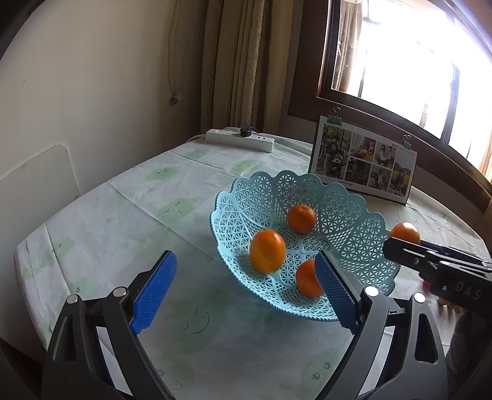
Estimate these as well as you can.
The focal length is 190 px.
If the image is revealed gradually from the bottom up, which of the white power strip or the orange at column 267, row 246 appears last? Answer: the white power strip
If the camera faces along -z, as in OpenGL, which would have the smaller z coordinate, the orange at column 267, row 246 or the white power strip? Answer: the white power strip
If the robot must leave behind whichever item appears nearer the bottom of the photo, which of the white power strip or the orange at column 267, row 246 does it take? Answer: the white power strip
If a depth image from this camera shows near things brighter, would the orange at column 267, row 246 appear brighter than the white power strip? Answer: yes
